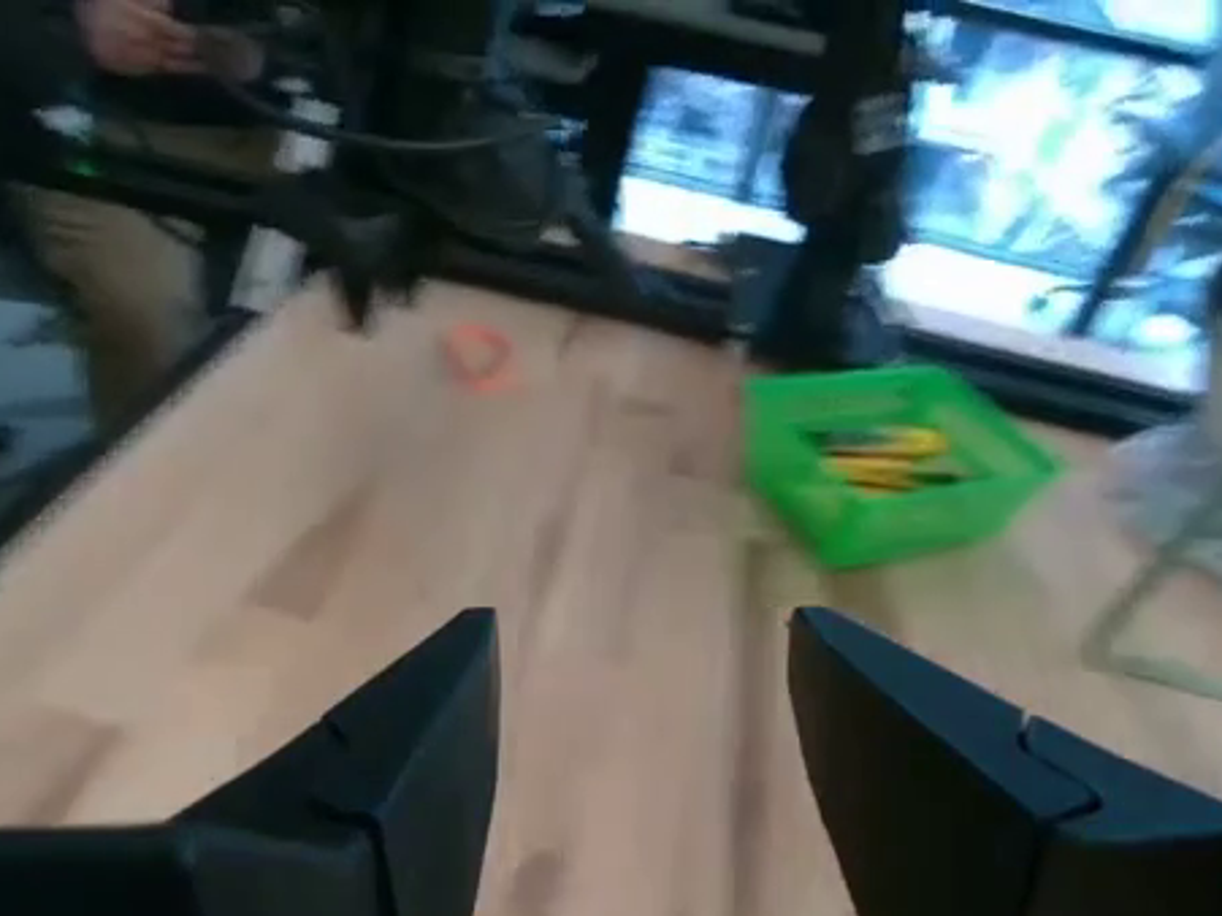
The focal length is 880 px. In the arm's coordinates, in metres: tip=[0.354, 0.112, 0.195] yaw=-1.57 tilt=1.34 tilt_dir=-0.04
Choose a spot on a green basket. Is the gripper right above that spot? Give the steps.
Green basket: pixel (860, 527)
Where the gripper would land: below the image
Error right in the image ≈ 0.156 m
Error up in the image ≈ 0.272 m
Image right, in the arm's axes = (cos(yaw), sin(yaw)) = (cos(-1.57), sin(-1.57)) = (0.001, -1.000)
Image up, in the arm's axes = (-sin(yaw), cos(yaw)) = (1.000, 0.001)
Move = error right × image right + error up × image up = 0.156 × (0.001, -1.000) + 0.272 × (1.000, 0.001) = (0.272, -0.156) m
Goal = tip + move = (0.354, 0.112) + (0.272, -0.156) = (0.626, -0.044) m
Length of the move = √(0.272² + (-0.156)²) = 0.314 m
Lined up (within 0.02 m)? 0.314 ≥ 0.02, so no
